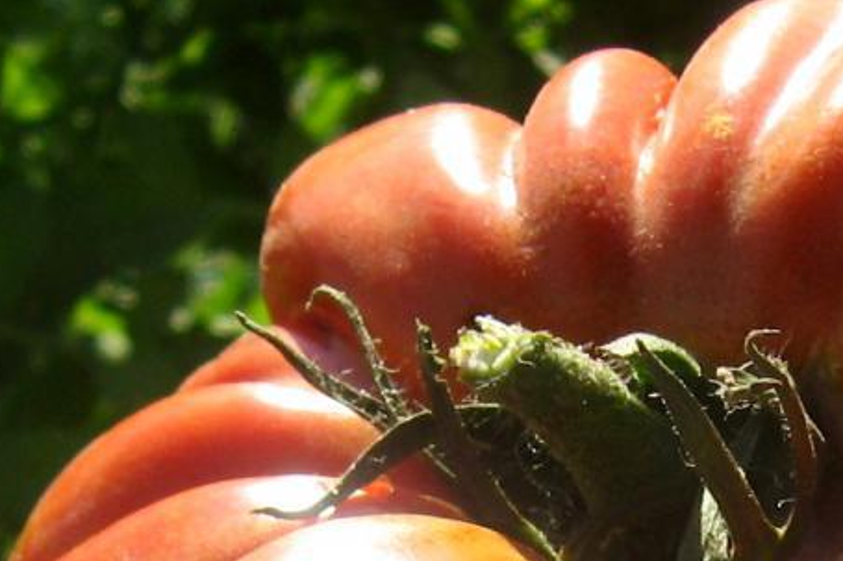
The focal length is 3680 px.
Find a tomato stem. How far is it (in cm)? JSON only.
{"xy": [597, 454], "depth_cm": 27.7}
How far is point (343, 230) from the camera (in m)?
0.302
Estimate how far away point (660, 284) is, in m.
0.292
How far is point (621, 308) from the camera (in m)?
0.294
